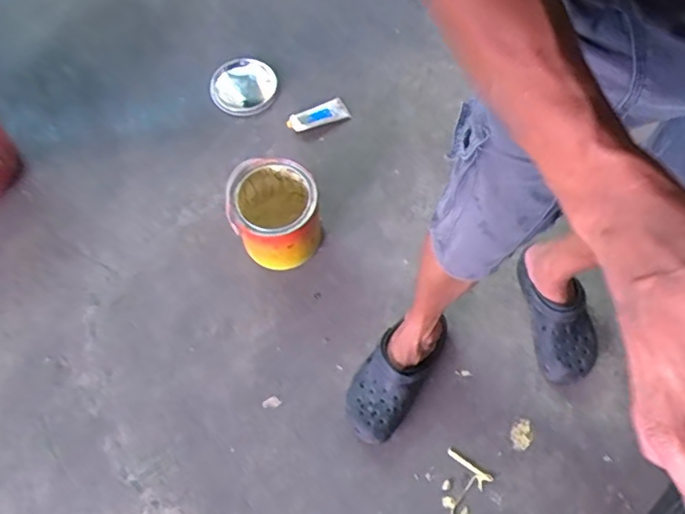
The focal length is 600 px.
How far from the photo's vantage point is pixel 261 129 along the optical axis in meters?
1.311

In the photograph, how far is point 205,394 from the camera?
1098 millimetres

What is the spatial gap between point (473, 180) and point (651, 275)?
37.2cm

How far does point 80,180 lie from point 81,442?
0.536 metres

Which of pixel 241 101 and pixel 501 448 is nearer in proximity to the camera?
pixel 501 448

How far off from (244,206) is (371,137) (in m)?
0.339

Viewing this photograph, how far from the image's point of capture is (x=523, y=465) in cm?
104.1

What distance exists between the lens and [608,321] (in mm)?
1134

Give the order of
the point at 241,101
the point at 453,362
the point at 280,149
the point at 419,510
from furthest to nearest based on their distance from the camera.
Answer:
the point at 241,101 → the point at 280,149 → the point at 453,362 → the point at 419,510

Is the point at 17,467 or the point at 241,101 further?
the point at 241,101

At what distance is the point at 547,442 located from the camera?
1.057m

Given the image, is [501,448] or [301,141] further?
[301,141]

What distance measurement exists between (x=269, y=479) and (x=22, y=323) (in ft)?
1.871

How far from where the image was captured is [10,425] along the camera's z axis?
110.1 cm

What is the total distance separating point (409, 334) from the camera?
3.327 feet

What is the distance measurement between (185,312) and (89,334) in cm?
18.1

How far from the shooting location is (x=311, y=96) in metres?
1.354

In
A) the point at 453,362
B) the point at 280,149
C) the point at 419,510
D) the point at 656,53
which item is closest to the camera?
the point at 656,53

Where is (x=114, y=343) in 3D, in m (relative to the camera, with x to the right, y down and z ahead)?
(-0.421, 0.160, 1.117)

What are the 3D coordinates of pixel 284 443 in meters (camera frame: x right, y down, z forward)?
(-0.103, 0.330, 1.065)

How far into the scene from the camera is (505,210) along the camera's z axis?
0.638 metres

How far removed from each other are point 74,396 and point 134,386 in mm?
118

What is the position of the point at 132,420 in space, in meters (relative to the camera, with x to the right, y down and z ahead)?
(-0.373, 0.290, 1.072)
